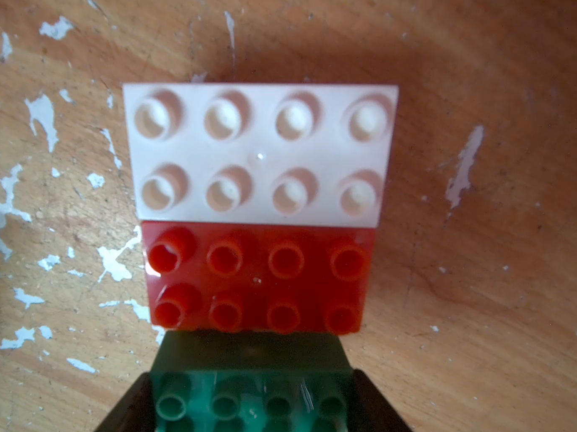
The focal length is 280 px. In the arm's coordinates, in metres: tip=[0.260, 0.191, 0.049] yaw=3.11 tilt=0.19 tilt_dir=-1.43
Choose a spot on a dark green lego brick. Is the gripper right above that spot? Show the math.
Dark green lego brick: pixel (248, 390)
Going straight down, the gripper lands at: (255, 387)
Error right in the image ≈ -0.002 m
Error up in the image ≈ 0.007 m
Image right, in the arm's axes = (cos(yaw), sin(yaw)) = (cos(3.11), sin(3.11)) = (-1.000, 0.032)
Image up, in the arm's axes = (-sin(yaw), cos(yaw)) = (-0.032, -1.000)
Move = error right × image right + error up × image up = -0.002 × (-1.000, 0.032) + 0.007 × (-0.032, -1.000) = (0.002, -0.007) m
Goal = tip + move = (0.260, 0.191) + (0.002, -0.007) = (0.262, 0.184) m
Length of the move = √(0.002² + (-0.007)²) = 0.007 m
Lined up (within 0.02 m)? 0.007 < 0.02, so yes
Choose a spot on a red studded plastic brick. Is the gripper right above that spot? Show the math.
Red studded plastic brick: pixel (232, 278)
Going straight down, the gripper lands at: (255, 387)
Error right in the image ≈ -0.007 m
Error up in the image ≈ 0.039 m
Image right, in the arm's axes = (cos(yaw), sin(yaw)) = (cos(3.11), sin(3.11)) = (-1.000, 0.032)
Image up, in the arm's axes = (-sin(yaw), cos(yaw)) = (-0.032, -1.000)
Move = error right × image right + error up × image up = -0.007 × (-1.000, 0.032) + 0.039 × (-0.032, -1.000) = (0.006, -0.039) m
Goal = tip + move = (0.260, 0.191) + (0.006, -0.039) = (0.266, 0.152) m
Length of the move = √(0.006² + (-0.039)²) = 0.039 m
Lined up (within 0.02 m)? 0.039 ≥ 0.02, so no
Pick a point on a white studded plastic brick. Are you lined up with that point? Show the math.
White studded plastic brick: pixel (243, 154)
Going straight down, the gripper lands at: (255, 387)
Error right in the image ≈ -0.003 m
Error up in the image ≈ 0.072 m
Image right, in the arm's axes = (cos(yaw), sin(yaw)) = (cos(3.11), sin(3.11)) = (-1.000, 0.032)
Image up, in the arm's axes = (-sin(yaw), cos(yaw)) = (-0.032, -1.000)
Move = error right × image right + error up × image up = -0.003 × (-1.000, 0.032) + 0.072 × (-0.032, -1.000) = (0.001, -0.072) m
Goal = tip + move = (0.260, 0.191) + (0.001, -0.072) = (0.261, 0.119) m
Length of the move = √(0.001² + (-0.072)²) = 0.072 m
Lined up (within 0.02 m)? 0.072 ≥ 0.02, so no
